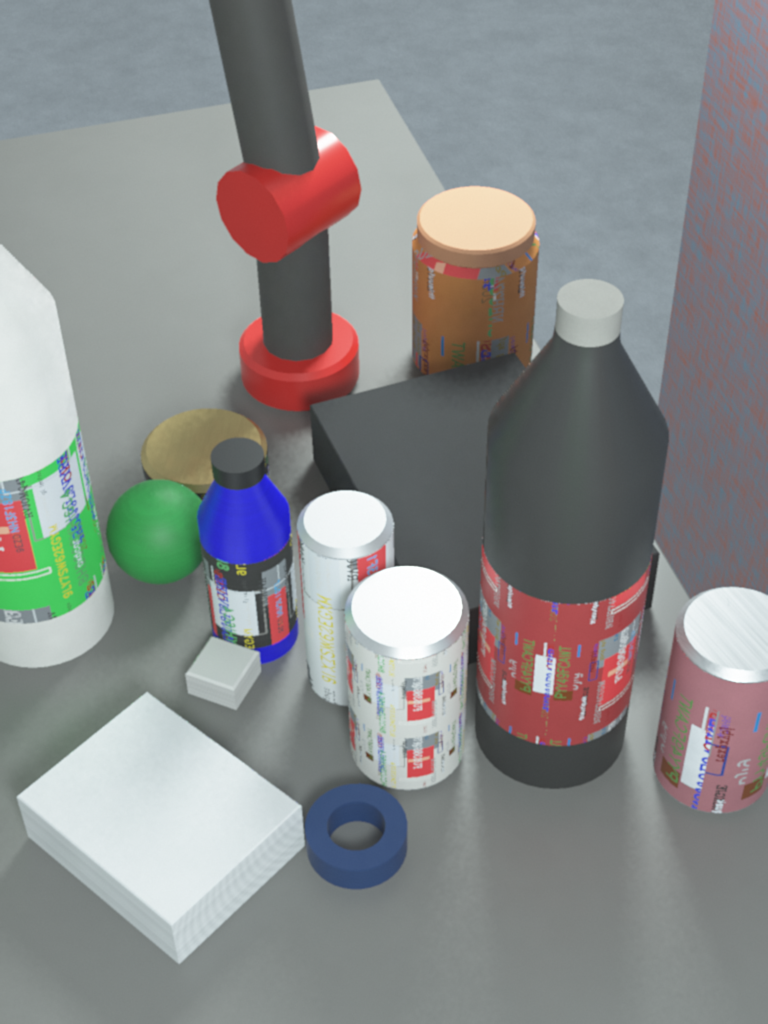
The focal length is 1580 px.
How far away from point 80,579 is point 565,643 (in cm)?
30.4

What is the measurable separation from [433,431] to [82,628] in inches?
10.34

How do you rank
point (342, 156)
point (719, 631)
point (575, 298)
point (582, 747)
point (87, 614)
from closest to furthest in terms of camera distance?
point (575, 298) < point (719, 631) < point (582, 747) < point (87, 614) < point (342, 156)

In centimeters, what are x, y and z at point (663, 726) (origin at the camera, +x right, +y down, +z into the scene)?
(15.4, 11.8, 86.9)

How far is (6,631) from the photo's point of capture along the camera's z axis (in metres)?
0.947

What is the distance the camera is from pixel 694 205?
1.688m

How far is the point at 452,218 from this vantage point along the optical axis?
1.094m

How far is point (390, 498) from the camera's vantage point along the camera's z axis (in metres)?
0.998

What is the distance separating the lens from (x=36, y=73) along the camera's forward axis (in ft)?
10.728

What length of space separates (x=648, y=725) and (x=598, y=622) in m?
0.152

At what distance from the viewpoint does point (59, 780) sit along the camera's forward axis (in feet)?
2.817

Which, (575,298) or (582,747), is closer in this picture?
(575,298)

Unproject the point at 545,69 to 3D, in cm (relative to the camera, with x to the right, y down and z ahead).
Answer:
(33.3, -91.2, 325.3)

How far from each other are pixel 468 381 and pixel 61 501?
1.038 ft

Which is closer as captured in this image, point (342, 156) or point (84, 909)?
point (84, 909)

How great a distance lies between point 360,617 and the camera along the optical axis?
83.0cm

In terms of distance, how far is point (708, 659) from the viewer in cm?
80.6
